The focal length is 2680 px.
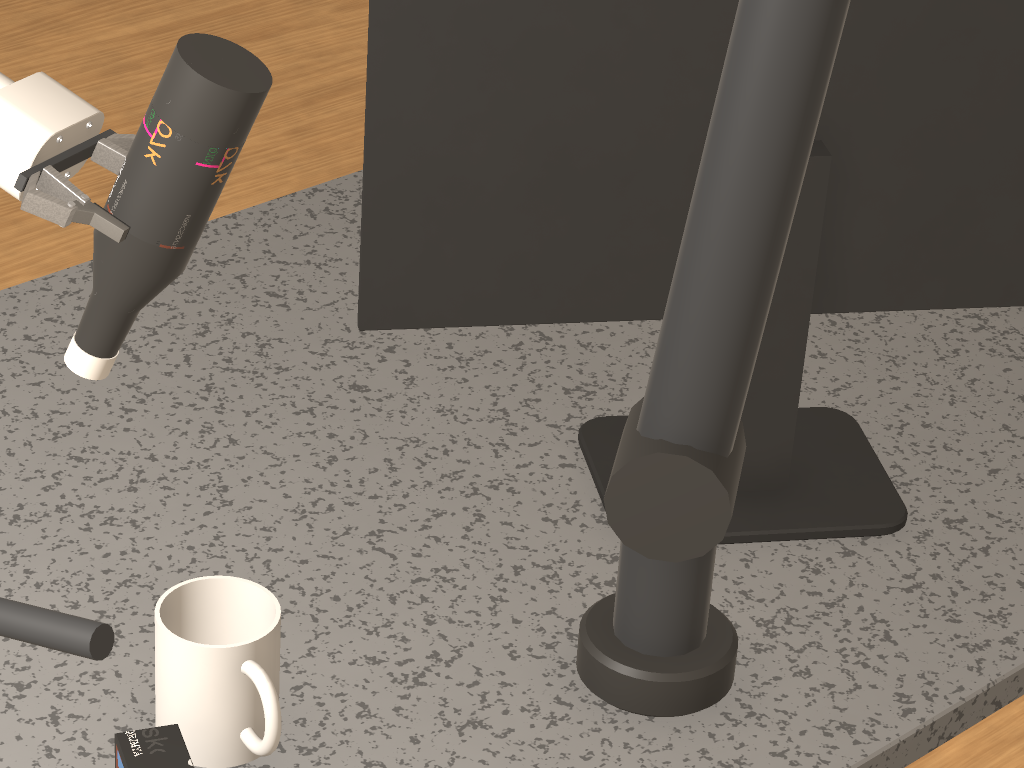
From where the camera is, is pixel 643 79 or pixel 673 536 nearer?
pixel 673 536

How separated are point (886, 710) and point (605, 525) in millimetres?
272

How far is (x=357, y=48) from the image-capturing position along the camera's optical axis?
435.7 cm

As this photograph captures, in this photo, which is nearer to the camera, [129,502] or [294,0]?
[129,502]

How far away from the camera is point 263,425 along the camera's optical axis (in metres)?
2.02

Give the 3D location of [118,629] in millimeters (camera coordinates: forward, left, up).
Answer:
(1780, 262, -163)

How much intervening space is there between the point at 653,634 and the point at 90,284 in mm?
684

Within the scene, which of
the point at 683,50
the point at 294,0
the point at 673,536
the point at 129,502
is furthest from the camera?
the point at 294,0

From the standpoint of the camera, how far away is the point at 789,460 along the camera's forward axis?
6.405 feet

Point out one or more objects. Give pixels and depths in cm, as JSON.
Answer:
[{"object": "monitor", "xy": [598, 177], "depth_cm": 183.5}, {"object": "bottle", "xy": [168, 188], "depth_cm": 157.6}]

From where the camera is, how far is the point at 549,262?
6.108 feet

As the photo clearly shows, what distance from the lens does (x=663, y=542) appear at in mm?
1672

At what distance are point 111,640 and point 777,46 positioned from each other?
20.12 inches

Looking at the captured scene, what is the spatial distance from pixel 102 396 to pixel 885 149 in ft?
2.04

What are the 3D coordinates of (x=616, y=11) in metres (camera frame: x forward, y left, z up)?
(1.774, -0.069, 0.247)

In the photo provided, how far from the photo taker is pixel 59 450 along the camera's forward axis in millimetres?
1968

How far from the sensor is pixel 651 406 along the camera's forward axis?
165.6 cm

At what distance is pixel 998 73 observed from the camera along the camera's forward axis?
185.2 cm
